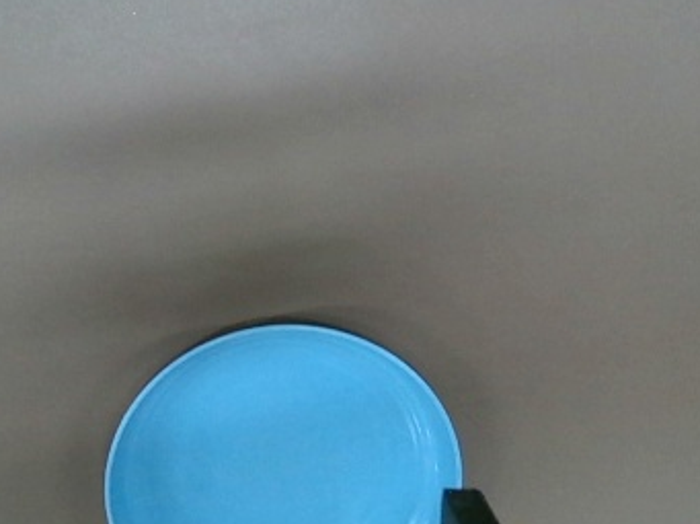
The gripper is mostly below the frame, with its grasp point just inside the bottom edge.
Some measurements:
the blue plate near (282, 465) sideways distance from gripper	0.9 in right
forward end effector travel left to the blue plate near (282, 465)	11.1 in
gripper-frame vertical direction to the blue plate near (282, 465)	down
